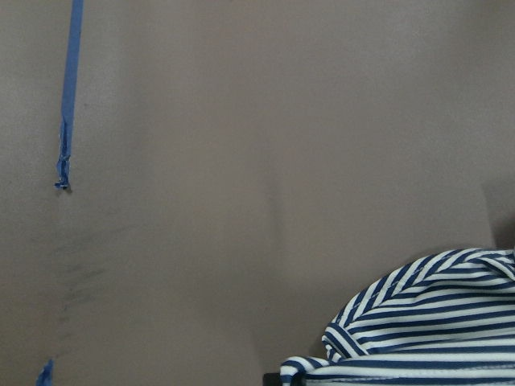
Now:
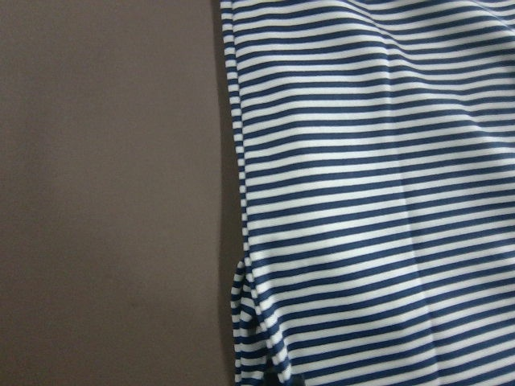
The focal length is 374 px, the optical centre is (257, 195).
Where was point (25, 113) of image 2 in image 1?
out of view
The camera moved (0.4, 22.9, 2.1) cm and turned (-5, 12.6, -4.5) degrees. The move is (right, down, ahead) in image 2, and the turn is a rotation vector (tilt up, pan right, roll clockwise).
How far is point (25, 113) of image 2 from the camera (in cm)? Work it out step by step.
Same point in image 1: out of view, so can't triangulate
Depth ≈ 16.9 cm
